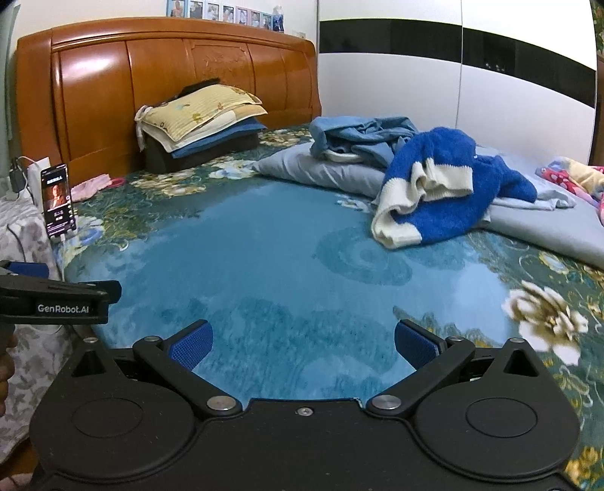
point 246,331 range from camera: 28 cm
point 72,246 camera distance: 41 cm
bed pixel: 287,264
